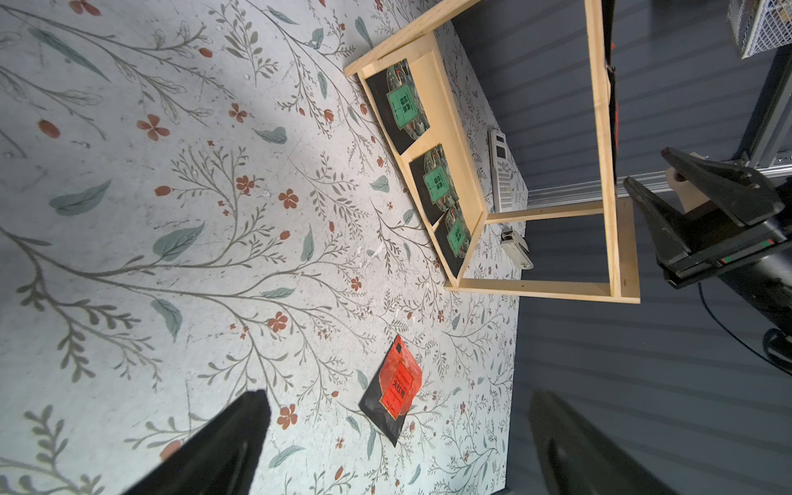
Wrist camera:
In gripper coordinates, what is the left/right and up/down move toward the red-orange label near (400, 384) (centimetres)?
0.6 cm right and 20.1 cm down
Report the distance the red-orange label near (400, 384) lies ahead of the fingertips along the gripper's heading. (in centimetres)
about 16.6 cm
